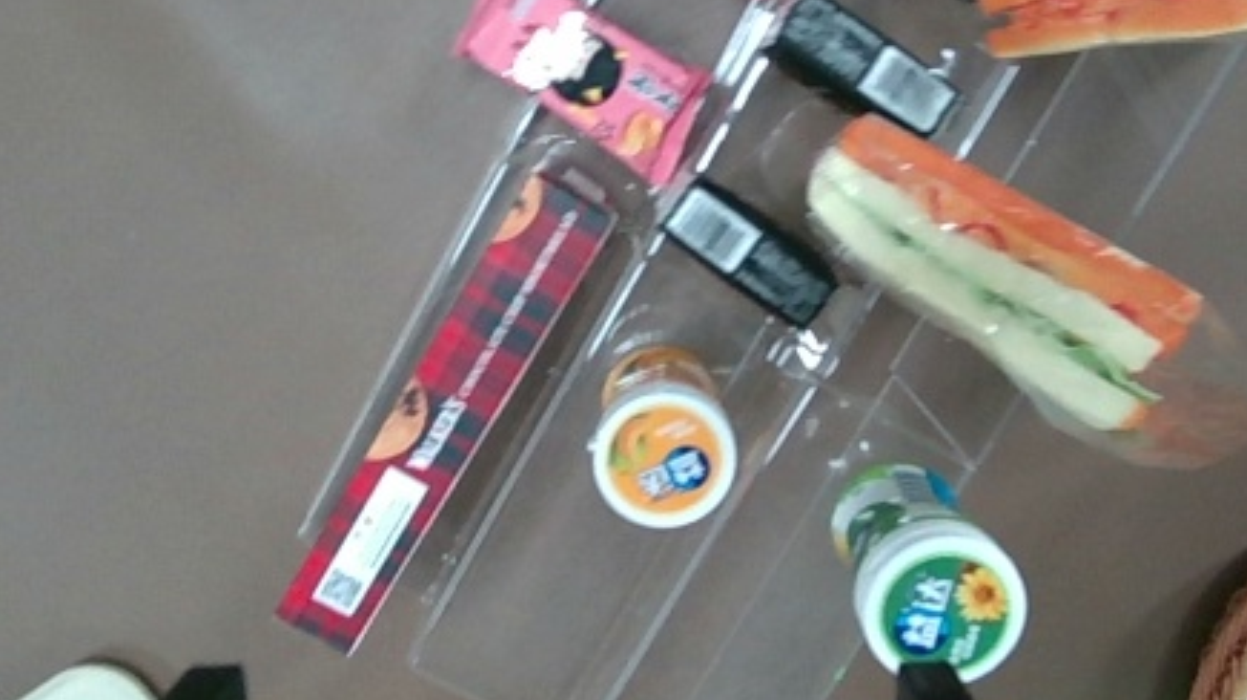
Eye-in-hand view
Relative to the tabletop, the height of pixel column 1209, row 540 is 0.0 inches.
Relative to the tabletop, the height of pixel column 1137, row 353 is 9.8 inches.
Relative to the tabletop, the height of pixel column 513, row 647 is 1.0 inches.
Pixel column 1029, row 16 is 6.8 inches above the tabletop.
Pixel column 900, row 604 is 9.1 inches above the tabletop.
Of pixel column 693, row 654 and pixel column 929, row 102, pixel column 693, row 654 is lower.
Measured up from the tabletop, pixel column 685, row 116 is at 2.2 inches.
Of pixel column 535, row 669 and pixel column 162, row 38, pixel column 535, row 669 is higher.
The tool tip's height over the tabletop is 17.0 inches.
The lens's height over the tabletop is 22.6 inches.
